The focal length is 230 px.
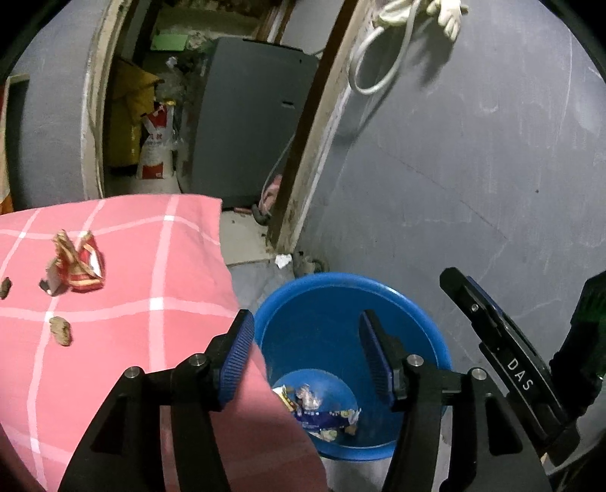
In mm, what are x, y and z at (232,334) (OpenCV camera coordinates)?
(-32, 36, 96)

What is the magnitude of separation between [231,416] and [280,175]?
1137mm

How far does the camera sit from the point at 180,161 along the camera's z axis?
111.7 centimetres

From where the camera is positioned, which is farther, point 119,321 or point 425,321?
point 425,321

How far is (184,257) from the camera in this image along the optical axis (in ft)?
0.54

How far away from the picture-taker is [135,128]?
0.97 metres

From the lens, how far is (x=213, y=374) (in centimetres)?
7.0

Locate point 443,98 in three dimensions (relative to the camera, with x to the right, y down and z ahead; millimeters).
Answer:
(378, -424, 439)

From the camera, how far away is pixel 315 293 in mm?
340

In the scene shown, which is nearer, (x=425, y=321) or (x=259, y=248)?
(x=425, y=321)

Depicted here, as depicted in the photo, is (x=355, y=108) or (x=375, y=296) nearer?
(x=375, y=296)

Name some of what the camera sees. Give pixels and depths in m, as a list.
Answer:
- blue plastic bin [417, 314]: 0.319 m
- pink checked cloth [159, 288]: 0.131 m

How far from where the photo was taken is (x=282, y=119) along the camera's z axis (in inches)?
37.35

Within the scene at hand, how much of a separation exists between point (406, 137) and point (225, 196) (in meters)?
0.85

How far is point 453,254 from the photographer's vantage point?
51.3 centimetres

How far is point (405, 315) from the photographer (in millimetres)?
329

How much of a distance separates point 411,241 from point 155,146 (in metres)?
1.45

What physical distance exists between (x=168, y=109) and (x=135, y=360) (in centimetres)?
153.6
